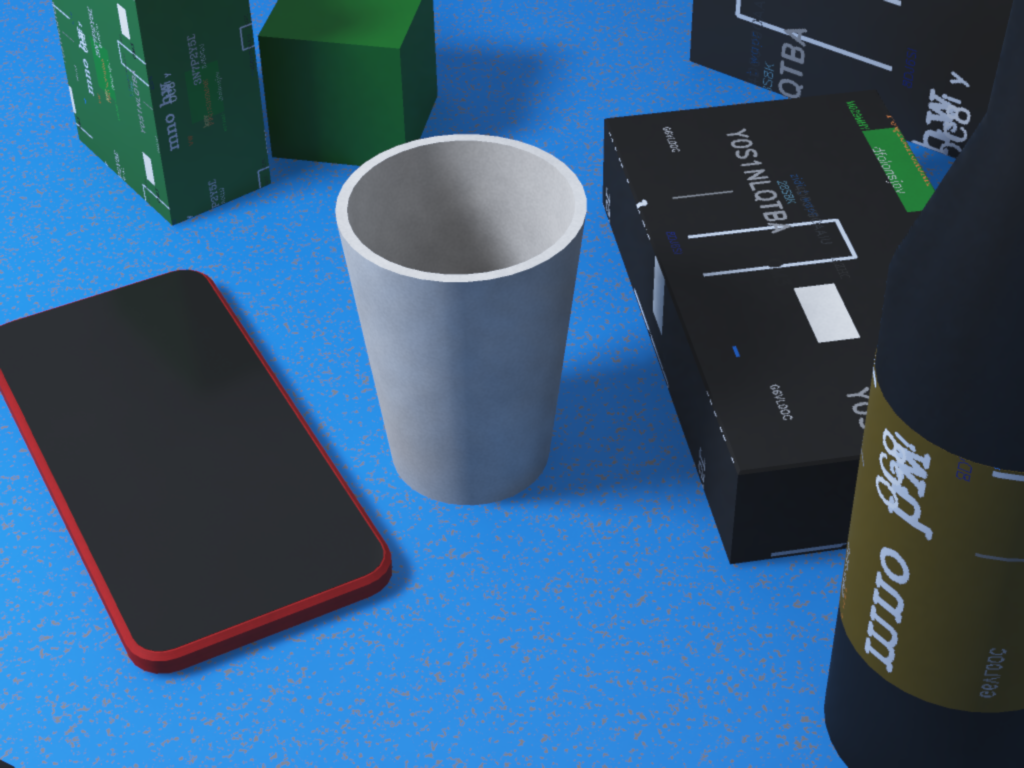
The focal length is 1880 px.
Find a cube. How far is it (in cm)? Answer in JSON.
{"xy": [347, 77], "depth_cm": 64.0}
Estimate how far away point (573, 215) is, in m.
0.495
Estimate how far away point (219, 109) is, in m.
0.623
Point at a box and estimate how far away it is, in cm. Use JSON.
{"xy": [766, 294], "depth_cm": 54.9}
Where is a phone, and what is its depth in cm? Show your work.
Location: (184, 471)
Edges: (63, 520), (296, 407)
Apparent span = √((296 - 63)² + (520 - 407)²) = 259 px
Real span ≈ 7.5 cm
Depth = focal length · real span / apparent span = 1880 · 7.5 / 259 = 54.4 cm
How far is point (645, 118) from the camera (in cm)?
61.9
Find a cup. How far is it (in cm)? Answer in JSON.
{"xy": [467, 331], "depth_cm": 48.3}
